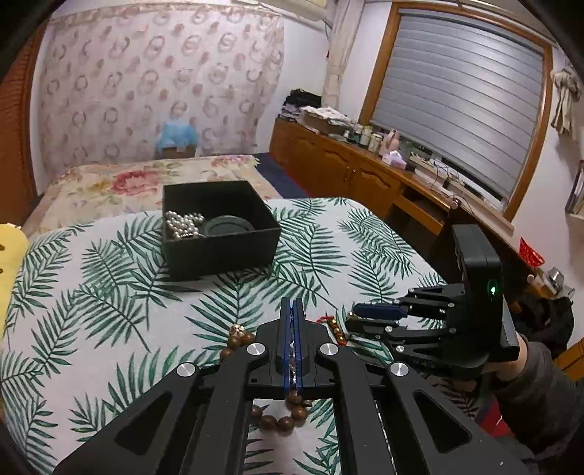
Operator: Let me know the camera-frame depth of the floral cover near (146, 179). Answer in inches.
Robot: 36.4 in
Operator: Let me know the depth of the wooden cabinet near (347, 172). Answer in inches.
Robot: 59.3 in
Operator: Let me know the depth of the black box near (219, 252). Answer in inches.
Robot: 8.9 in
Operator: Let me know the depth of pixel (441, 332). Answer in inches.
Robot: 6.1 in
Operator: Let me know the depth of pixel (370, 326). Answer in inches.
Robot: 7.9 in
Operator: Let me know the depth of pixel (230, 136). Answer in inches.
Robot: 74.8 in
